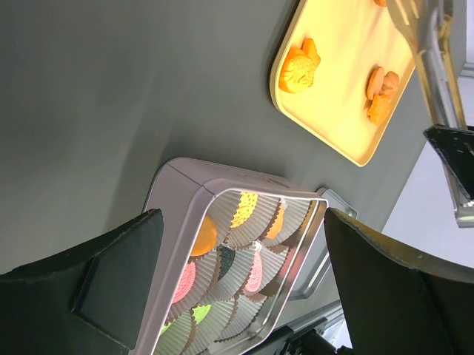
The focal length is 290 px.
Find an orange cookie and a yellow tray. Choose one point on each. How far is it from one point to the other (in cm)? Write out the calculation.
Orange cookie: at (375, 81), depth ≈ 38.6 cm
Yellow tray: at (354, 33), depth ≈ 31.6 cm
Gap across the image ≈ 6.4 cm
Depth gap = 38.6 - 31.6 = 7.0 cm
Distance = √(gap across the image² + depth gap²) = √(6.4² + 7.0²) = 9.5 cm
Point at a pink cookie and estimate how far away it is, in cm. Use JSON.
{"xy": [254, 282], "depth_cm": 30.9}
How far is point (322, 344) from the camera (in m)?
0.606
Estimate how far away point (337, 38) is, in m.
0.298
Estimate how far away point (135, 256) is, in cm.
11.3
